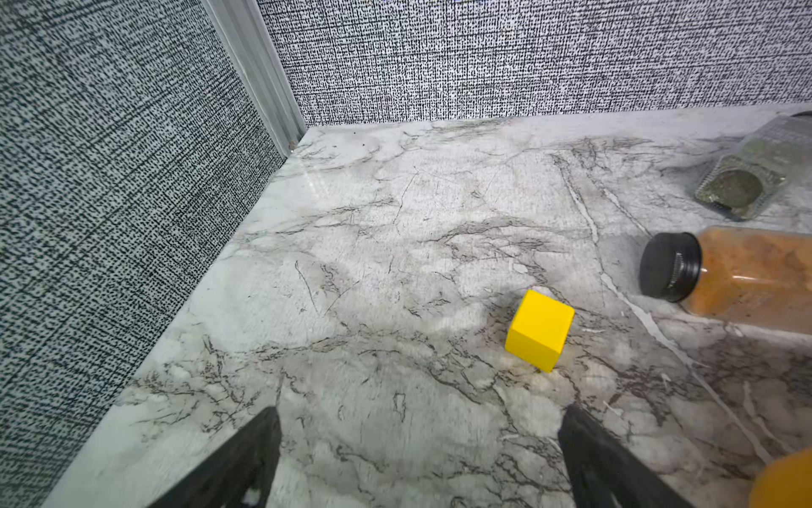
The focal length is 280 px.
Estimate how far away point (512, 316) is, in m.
0.200
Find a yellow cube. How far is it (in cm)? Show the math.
Position in the image: (542, 320)
Endpoints: (526, 361), (552, 299)
Size in the image = √((552 − 526)² + (361 − 299)²) = 67 px
Actual size ≈ 3.9 cm
Depth = focal length × actual size / size in the image = 280 × 3.9 / 67 = 16.3 cm
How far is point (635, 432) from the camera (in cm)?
15.2
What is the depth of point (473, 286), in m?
0.219
